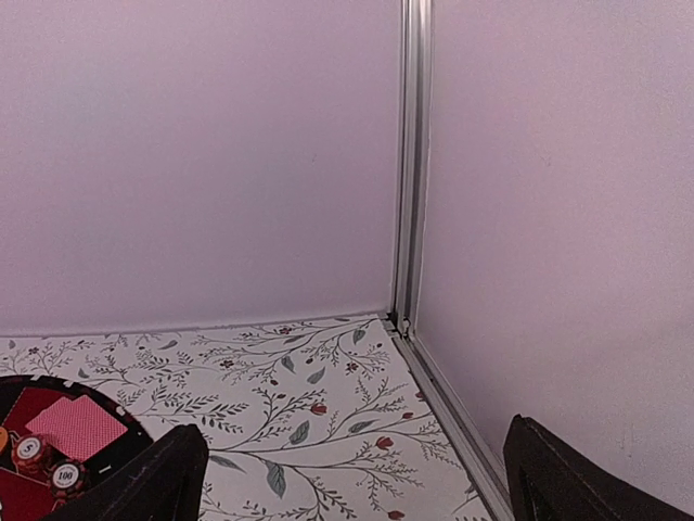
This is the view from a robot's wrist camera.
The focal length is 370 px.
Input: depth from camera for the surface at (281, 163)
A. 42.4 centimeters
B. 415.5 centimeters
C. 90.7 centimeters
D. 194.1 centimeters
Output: A
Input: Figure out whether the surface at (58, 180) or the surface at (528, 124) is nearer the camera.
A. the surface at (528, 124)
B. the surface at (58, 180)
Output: A
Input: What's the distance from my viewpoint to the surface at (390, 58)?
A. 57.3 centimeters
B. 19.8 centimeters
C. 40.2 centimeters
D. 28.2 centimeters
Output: C
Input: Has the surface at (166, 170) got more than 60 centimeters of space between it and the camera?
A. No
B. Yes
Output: A
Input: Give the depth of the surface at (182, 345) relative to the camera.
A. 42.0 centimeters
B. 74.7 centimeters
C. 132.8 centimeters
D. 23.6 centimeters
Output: A
